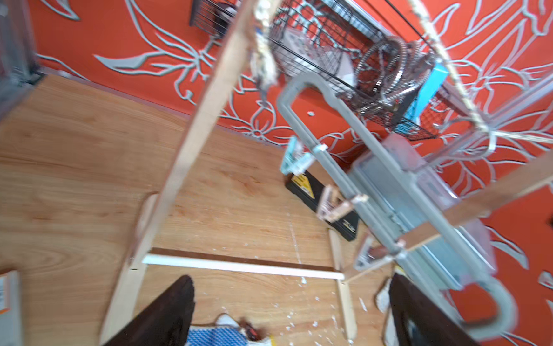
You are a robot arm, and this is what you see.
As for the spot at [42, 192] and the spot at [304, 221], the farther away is the spot at [304, 221].
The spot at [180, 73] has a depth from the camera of 20 inches.
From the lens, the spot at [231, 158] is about 22 inches away.
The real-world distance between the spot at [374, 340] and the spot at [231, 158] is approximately 21 inches.
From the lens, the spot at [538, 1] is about 17 inches away.
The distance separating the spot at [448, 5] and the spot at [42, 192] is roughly 32 inches.
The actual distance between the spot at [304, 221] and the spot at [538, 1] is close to 29 inches.
